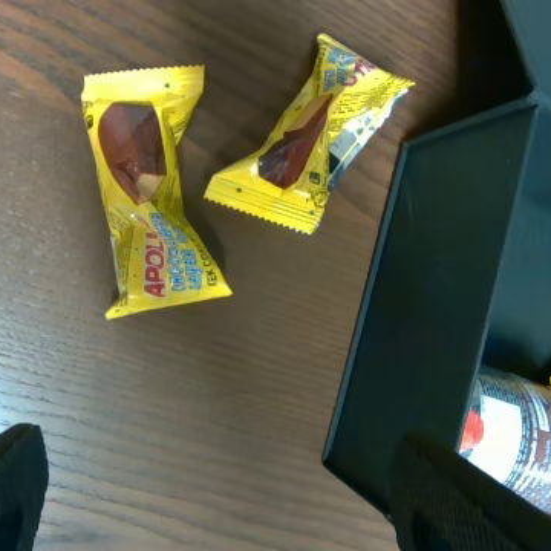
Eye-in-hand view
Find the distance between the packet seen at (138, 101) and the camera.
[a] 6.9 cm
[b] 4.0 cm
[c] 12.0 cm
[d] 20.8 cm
d
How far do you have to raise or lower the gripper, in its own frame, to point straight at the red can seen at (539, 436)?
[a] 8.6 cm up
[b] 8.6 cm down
b
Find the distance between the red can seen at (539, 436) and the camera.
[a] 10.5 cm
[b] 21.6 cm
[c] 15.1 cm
b
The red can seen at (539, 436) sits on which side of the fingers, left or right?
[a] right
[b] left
a
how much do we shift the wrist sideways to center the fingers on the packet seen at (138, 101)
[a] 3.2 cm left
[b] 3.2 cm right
a
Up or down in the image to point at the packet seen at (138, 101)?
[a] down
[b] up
b
